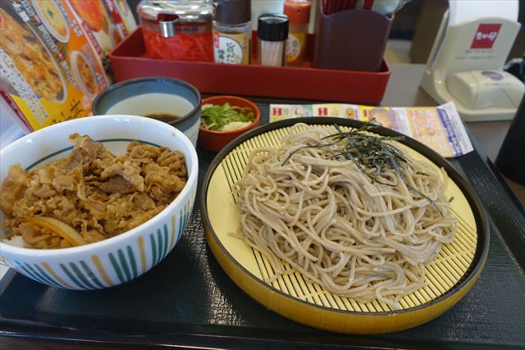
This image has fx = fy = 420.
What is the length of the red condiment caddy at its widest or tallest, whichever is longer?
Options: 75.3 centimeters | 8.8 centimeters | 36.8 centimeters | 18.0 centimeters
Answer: 36.8 centimeters
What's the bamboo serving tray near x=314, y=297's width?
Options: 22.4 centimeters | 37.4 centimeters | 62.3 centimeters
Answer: 22.4 centimeters
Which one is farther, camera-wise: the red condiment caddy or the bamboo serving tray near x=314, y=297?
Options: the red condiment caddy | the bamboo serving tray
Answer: the red condiment caddy
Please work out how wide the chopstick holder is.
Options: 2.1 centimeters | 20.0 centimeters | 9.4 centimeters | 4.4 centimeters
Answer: 9.4 centimeters
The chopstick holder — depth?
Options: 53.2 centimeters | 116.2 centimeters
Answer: 53.2 centimeters
